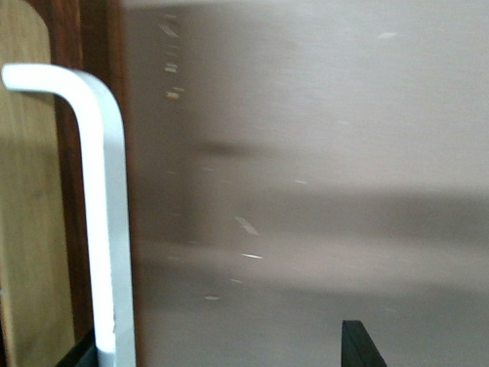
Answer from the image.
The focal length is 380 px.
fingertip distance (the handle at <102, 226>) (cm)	8
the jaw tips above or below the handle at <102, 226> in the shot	below
